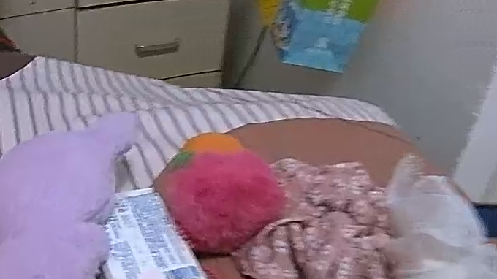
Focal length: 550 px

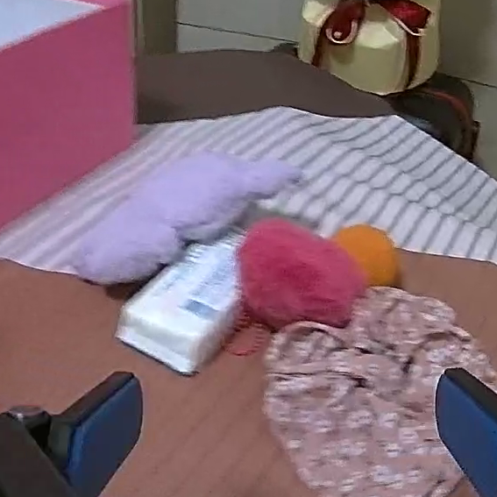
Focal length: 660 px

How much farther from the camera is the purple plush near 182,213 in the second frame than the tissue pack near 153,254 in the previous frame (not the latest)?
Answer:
70 millimetres
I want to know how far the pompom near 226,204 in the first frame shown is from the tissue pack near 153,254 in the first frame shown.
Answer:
approx. 40 millimetres
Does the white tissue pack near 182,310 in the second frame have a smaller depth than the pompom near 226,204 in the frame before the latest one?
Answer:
nope
